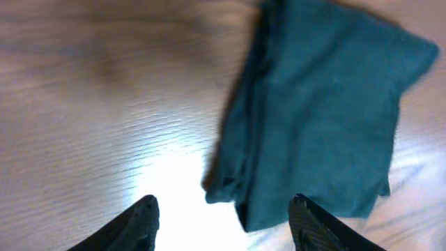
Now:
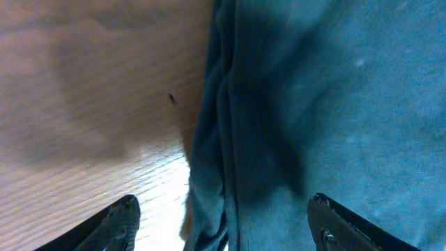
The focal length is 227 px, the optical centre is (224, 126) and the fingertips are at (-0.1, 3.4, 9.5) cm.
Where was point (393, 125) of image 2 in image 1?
[350, 122]
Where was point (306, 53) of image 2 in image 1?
[310, 70]
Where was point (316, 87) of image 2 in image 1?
[312, 93]
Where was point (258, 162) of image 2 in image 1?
[271, 134]
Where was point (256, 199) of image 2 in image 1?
[268, 156]
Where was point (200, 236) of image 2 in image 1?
[224, 179]
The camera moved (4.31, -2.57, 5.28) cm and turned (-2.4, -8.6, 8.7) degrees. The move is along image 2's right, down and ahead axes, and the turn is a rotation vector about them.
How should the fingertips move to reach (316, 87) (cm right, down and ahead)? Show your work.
Same point in image 1: (312, 93)
Lens distortion: small
Without the rotation = (312, 93) rotated by (2.4, 8.6, -8.7) degrees = (347, 64)
Shift in x = 347 − 316 = 31 px
Pixels from centre = 347 − 224 = 123 px
Depth = (focal length × move right − pixels from centre × move ahead) ÷ shift = (227 × 4.31 − 123 × 5.28) ÷ 31 = (978.37 − 649.44) ÷ 31 = 328.93 ÷ 31 = 10.6 cm
Right of the camera = (x − centre x) × depth ÷ focal length = (316 − 224) × 10.6 ÷ 227 = 4.3 cm
Down from the camera = (y − centre y) × depth ÷ focal length = (87 − 126) × 10.6 ÷ 227 = -1.8 cm
From the fingertips = (right, down, depth) − fingertips = (4.3, -1.8, 10.6) − (-0.1, 3.4, 9.5) = (4.4, -5.2, 1.1) cm
Between the fingers? no
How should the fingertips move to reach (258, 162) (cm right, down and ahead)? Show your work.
Same point in image 1: (271, 134)
Lens distortion: small
Without the rotation = (271, 134) rotated by (2.4, 8.6, -8.7) degrees = (308, 114)
Shift in x = 308 − 258 = 50 px
Pixels from centre = 308 − 224 = 84 px
Depth = (focal length × move right − pixels from centre × move ahead) ÷ shift = (227 × 4.31 − 84 × 5.28) ÷ 50 = (978.37 − 443.52) ÷ 50 = 534.85 ÷ 50 = 10.7 cm
Right of the camera = (x − centre x) × depth ÷ focal length = (258 − 224) × 10.7 ÷ 227 = 1.6 cm
Down from the camera = (y − centre y) × depth ÷ focal length = (162 − 126) × 10.7 ÷ 227 = 1.7 cm
From the fingertips = (right, down, depth) − fingertips = (1.6, 1.7, 10.7) − (-0.1, 3.4, 9.5) = (1.7, -1.7, 1.2) cm
Between the fingers? no
